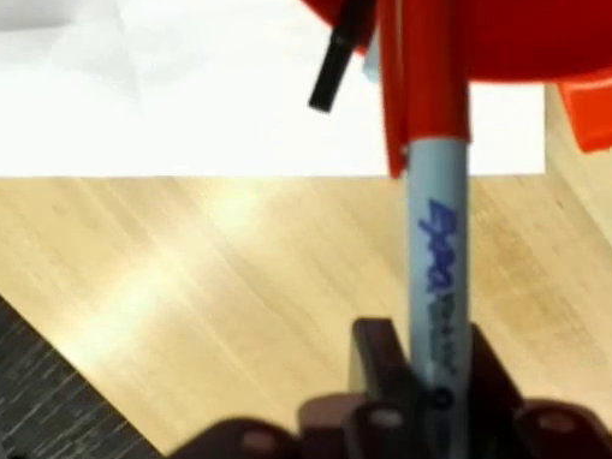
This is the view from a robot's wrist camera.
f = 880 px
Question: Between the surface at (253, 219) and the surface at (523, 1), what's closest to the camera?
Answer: The surface at (523, 1)

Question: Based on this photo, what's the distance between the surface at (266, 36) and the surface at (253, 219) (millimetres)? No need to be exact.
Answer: Approximately 81mm

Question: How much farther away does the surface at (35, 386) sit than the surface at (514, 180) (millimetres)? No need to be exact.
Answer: Approximately 1685mm

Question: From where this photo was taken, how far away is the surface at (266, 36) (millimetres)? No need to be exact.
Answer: Approximately 314mm

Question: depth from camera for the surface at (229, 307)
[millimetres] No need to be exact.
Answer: Approximately 393mm

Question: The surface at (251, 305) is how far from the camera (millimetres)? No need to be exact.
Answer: Approximately 390mm

